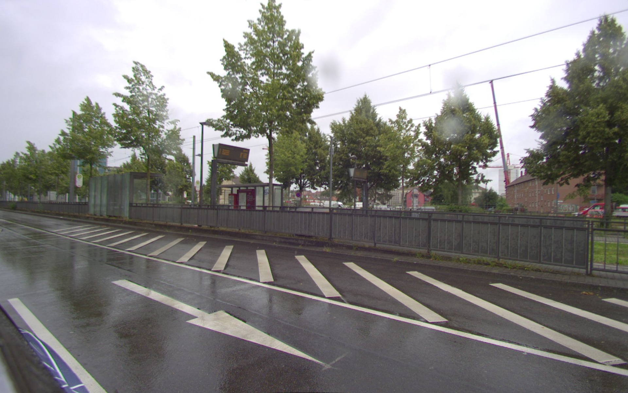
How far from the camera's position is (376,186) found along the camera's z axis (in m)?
38.8

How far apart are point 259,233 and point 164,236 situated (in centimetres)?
535

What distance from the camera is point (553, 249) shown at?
6.07 meters

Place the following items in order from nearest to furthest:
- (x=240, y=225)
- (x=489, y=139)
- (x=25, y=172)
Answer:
(x=240, y=225) < (x=489, y=139) < (x=25, y=172)

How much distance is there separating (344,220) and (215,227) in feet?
20.4

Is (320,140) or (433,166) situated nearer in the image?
(433,166)

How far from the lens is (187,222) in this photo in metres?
14.6

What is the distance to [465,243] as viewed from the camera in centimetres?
708

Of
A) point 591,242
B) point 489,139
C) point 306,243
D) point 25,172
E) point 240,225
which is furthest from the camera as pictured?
point 25,172

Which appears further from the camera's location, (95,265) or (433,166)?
(433,166)

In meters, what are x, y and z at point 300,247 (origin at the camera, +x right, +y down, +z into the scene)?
(-0.26, 1.45, 9.41)

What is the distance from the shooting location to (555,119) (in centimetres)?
2501

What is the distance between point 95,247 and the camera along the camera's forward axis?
1098 centimetres

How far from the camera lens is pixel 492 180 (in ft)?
95.0

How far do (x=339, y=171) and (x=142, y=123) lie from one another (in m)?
21.7

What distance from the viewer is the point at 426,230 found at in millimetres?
7615

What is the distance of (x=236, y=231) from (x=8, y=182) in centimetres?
5897

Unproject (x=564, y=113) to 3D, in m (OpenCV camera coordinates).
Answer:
(18.56, -5.81, 23.73)

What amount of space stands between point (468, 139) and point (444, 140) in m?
1.89

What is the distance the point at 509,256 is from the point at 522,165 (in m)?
24.3

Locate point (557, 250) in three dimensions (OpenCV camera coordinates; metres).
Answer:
(4.59, 0.99, 6.04)

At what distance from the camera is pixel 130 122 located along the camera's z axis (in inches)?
672
